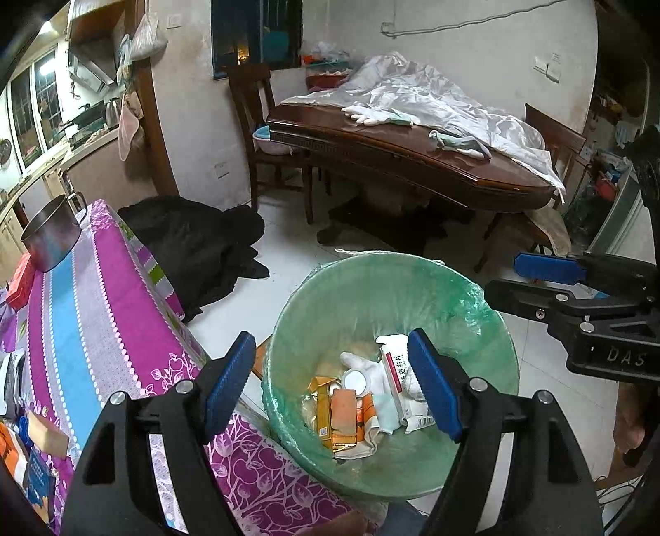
farther-by the spot at 291,186 vs the green-lined trash bin near 392,371 = 1056mm
depth reading for the spot at 151,267 = 573mm
camera range to the spot at 186,454 = 42mm
